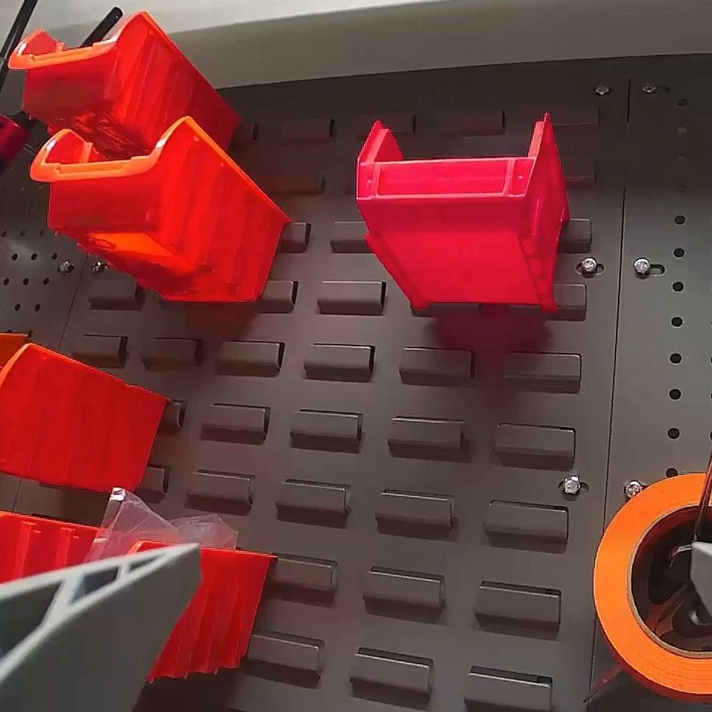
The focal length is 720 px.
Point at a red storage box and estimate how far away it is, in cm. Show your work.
Pixel: (52, 420)
Endpoints: (7, 472), (37, 345)
Apparent size = sqrt((37 - 7)^2 + (472 - 345)^2) = 130 px
Physical size ≈ 7.8 cm
Depth = focal length * physical size / apparent size = 720 * 7.8 / 130 = 43.2 cm
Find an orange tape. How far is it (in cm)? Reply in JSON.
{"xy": [689, 677], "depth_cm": 34.6}
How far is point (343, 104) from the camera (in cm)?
60.5
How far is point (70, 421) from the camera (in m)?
0.449
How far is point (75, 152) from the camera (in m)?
0.470
